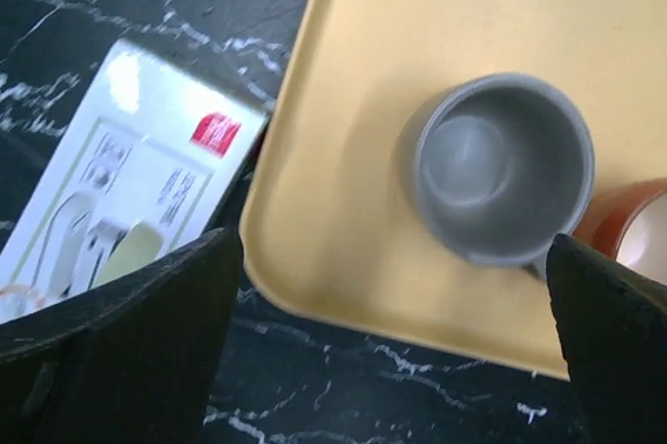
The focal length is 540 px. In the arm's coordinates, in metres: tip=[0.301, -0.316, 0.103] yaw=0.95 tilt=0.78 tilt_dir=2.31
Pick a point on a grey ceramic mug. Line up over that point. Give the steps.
Grey ceramic mug: pixel (497, 149)
Going straight down, the gripper lands at: (354, 197)
Error right in the image ~ 0.060 m
Error up in the image ~ 0.021 m
Image right, in the arm's axes = (cos(yaw), sin(yaw)) = (cos(0.95), sin(0.95)) = (0.582, 0.813)
Image up, in the arm's axes = (-sin(yaw), cos(yaw)) = (-0.813, 0.582)
Move = error right * image right + error up * image up = 0.060 * (0.582, 0.813) + 0.021 * (-0.813, 0.582) = (0.018, 0.061) m
New position = tip + move = (0.301, -0.316) + (0.018, 0.061) = (0.319, -0.255) m
Distance to move = sqrt(0.018**2 + 0.061**2) = 0.064 m
Lined up before the move (within 0.02 m)? 0.064 >= 0.02, so no
